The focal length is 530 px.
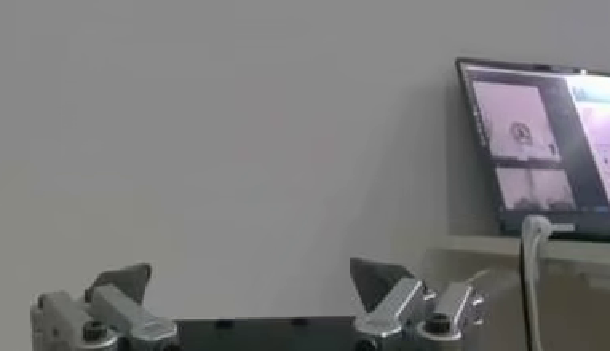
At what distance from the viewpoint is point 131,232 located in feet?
2.108

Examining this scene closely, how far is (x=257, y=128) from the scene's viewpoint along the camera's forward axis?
695 millimetres

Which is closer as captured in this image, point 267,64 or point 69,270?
point 69,270

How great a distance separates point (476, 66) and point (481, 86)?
34 millimetres

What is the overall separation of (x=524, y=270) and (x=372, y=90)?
31.7cm

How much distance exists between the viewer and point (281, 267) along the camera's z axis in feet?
2.294

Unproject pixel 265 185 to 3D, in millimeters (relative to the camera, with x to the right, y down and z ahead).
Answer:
(-54, 13, 698)

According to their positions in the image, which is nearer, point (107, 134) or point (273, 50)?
point (107, 134)

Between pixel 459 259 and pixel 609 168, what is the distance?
0.242 m

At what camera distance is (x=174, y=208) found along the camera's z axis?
0.660 meters

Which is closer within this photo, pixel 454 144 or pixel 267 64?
pixel 267 64

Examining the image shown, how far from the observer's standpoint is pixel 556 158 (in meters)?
0.741

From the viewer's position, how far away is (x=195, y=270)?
0.664 metres

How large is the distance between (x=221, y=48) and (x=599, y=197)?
20.88 inches

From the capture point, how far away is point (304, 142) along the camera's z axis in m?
0.715

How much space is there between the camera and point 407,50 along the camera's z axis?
77.1 centimetres

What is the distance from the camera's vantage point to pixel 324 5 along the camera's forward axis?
0.731 m

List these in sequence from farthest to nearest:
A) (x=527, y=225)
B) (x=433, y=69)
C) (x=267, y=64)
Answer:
(x=433, y=69) → (x=267, y=64) → (x=527, y=225)

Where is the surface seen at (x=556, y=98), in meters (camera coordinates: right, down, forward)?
(0.351, -0.110, 0.785)

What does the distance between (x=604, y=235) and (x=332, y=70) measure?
0.371 m

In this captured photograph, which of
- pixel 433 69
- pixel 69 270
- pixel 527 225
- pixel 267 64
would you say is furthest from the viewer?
pixel 433 69

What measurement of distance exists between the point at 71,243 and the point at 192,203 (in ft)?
0.516

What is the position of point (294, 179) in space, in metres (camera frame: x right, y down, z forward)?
(-0.016, 0.005, 0.709)
